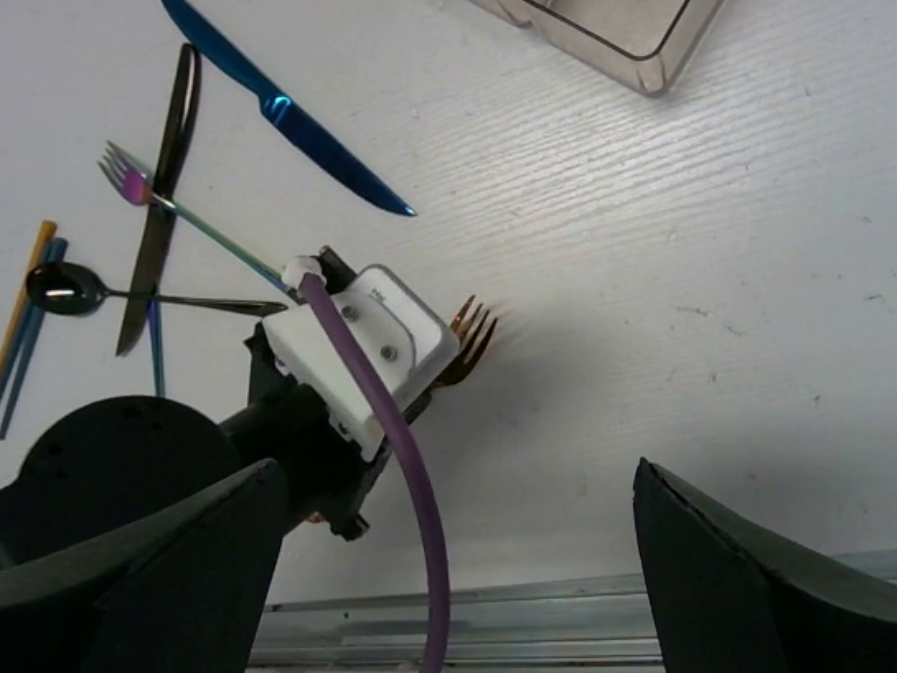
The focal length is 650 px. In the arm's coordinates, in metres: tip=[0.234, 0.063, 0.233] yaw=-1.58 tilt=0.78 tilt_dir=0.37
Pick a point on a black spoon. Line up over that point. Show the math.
Black spoon: at (63, 287)
Spot straight below the gripper: (614, 371)
Error right in the picture ≈ -0.391 m
Error up in the picture ≈ 0.043 m
Picture right, in the arm's axes = (cos(yaw), sin(yaw)) = (cos(-1.58), sin(-1.58)) = (-0.009, -1.000)
Picture up, in the arm's axes = (-sin(yaw), cos(yaw)) = (1.000, -0.009)
Move = error right × picture right + error up × picture up = -0.391 × (-0.009, -1.000) + 0.043 × (1.000, -0.009) = (0.047, 0.391) m
New position = tip + move = (0.234, 0.063) + (0.047, 0.391) = (0.281, 0.454) m
Length of the move = √(0.047² + 0.391²) = 0.394 m
Already lined up (within 0.02 m)? 0.394 ≥ 0.02, so no
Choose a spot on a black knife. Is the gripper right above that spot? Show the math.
Black knife: at (180, 121)
Spot straight below the gripper: (614, 371)
Error right in the picture ≈ -0.282 m
Error up in the picture ≈ 0.149 m
Picture right, in the arm's axes = (cos(yaw), sin(yaw)) = (cos(-1.58), sin(-1.58)) = (-0.009, -1.000)
Picture up, in the arm's axes = (-sin(yaw), cos(yaw)) = (1.000, -0.009)
Move = error right × picture right + error up × picture up = -0.282 × (-0.009, -1.000) + 0.149 × (1.000, -0.009) = (0.152, 0.281) m
New position = tip + move = (0.234, 0.063) + (0.152, 0.281) = (0.386, 0.344) m
Length of the move = √(0.152² + 0.281²) = 0.319 m
Lined up (within 0.02 m)? 0.319 ≥ 0.02, so no
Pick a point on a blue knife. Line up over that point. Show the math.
Blue knife: at (312, 139)
Spot straight below the gripper: (614, 371)
Error right in the picture ≈ -0.184 m
Error up in the picture ≈ 0.132 m
Picture right, in the arm's axes = (cos(yaw), sin(yaw)) = (cos(-1.58), sin(-1.58)) = (-0.009, -1.000)
Picture up, in the arm's axes = (-sin(yaw), cos(yaw)) = (1.000, -0.009)
Move = error right × picture right + error up × picture up = -0.184 × (-0.009, -1.000) + 0.132 × (1.000, -0.009) = (0.134, 0.183) m
New position = tip + move = (0.234, 0.063) + (0.134, 0.183) = (0.368, 0.246) m
Length of the move = √(0.134² + 0.183²) = 0.227 m
Already lined up (within 0.02 m)? 0.227 ≥ 0.02, so no
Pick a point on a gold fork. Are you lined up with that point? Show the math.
Gold fork: at (474, 329)
Spot straight below the gripper: (614, 371)
Error right in the picture ≈ -0.082 m
Error up in the picture ≈ 0.021 m
Picture right, in the arm's axes = (cos(yaw), sin(yaw)) = (cos(-1.58), sin(-1.58)) = (-0.009, -1.000)
Picture up, in the arm's axes = (-sin(yaw), cos(yaw)) = (1.000, -0.009)
Move = error right × picture right + error up × picture up = -0.082 × (-0.009, -1.000) + 0.021 × (1.000, -0.009) = (0.022, 0.082) m
New position = tip + move = (0.234, 0.063) + (0.022, 0.082) = (0.256, 0.145) m
Length of the move = √(0.022² + 0.082²) = 0.085 m
Lined up (within 0.02 m)? 0.085 ≥ 0.02, so no
